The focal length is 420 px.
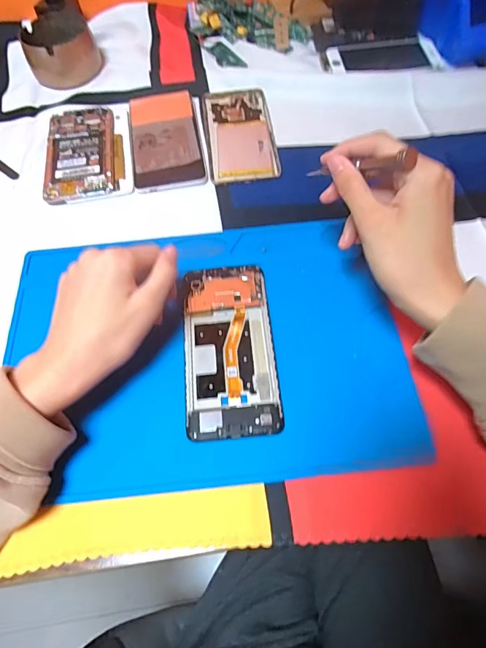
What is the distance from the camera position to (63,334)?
11.13 inches

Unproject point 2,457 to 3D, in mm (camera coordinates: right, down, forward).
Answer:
(-144, 80, 249)

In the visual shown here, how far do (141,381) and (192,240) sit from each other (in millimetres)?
147

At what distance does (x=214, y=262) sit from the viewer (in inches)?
14.85

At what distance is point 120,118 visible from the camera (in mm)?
493

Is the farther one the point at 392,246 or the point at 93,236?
the point at 93,236

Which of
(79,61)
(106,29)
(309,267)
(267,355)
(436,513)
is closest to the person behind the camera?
(436,513)

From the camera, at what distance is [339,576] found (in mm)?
440

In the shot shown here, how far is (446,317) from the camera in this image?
256mm

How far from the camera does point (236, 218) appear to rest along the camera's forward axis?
1.356ft

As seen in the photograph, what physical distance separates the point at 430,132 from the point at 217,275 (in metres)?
0.298

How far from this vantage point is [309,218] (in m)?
0.404

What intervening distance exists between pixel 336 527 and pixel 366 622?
0.224 metres

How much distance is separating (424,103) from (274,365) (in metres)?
0.366

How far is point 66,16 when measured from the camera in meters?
0.543

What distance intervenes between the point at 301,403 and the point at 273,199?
8.21 inches

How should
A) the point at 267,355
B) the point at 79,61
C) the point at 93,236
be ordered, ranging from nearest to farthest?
the point at 267,355
the point at 93,236
the point at 79,61

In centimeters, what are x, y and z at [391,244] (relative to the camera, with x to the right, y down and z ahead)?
(9.4, -5.0, 26.4)

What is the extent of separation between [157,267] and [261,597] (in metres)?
0.388

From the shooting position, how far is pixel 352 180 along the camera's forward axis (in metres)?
0.276

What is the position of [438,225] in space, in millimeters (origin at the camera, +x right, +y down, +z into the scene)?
(122, -61, 260)

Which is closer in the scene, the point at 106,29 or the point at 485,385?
the point at 485,385

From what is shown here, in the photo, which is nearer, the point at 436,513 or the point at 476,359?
the point at 476,359
